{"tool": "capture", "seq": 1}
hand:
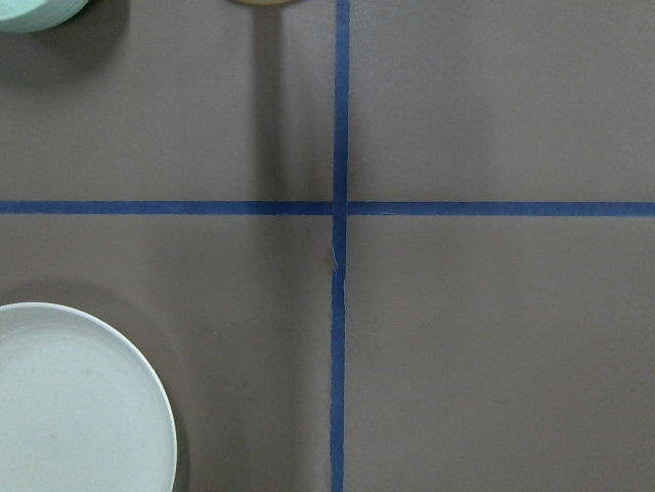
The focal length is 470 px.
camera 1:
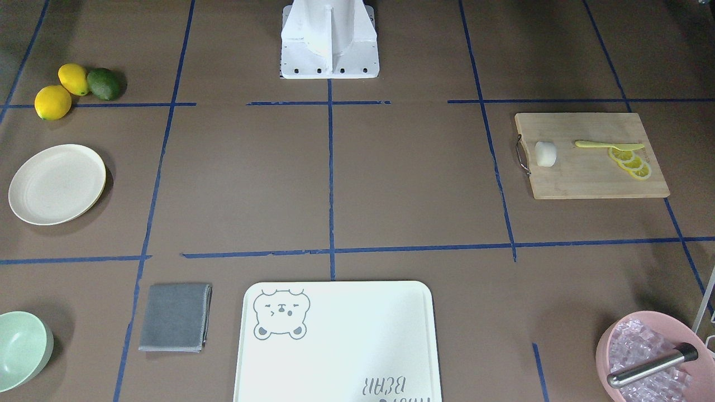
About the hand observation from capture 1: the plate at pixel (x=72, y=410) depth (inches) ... 14
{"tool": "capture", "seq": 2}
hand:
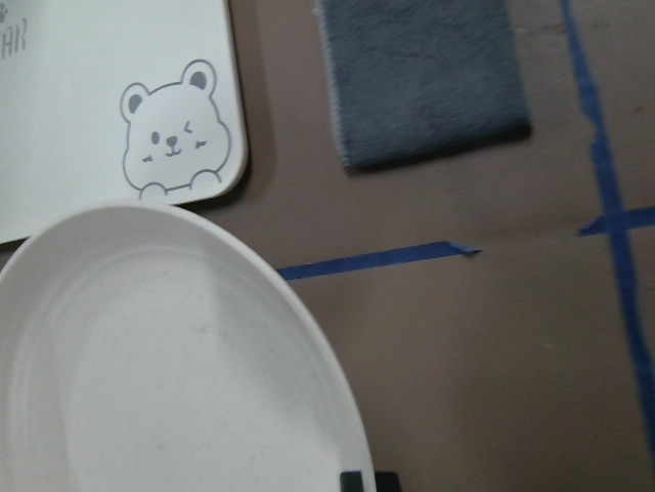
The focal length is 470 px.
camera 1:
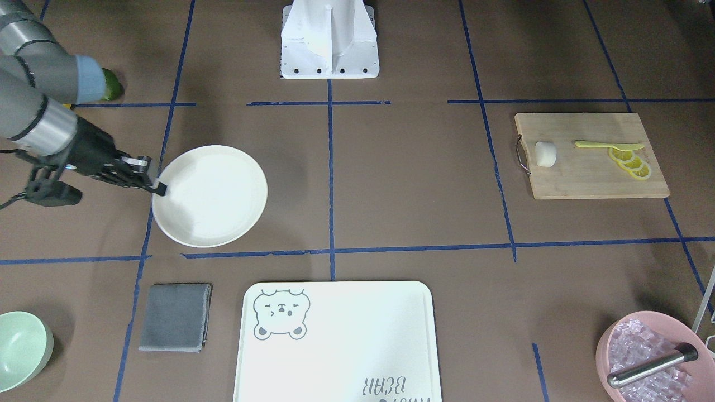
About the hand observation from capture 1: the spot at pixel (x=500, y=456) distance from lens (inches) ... 13
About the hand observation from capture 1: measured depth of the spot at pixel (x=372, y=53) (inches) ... 13
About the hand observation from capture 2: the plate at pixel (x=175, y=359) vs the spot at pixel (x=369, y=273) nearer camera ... plate at pixel (x=175, y=359)
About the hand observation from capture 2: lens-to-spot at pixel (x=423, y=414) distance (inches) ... 12
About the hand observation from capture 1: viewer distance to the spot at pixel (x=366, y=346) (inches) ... 13
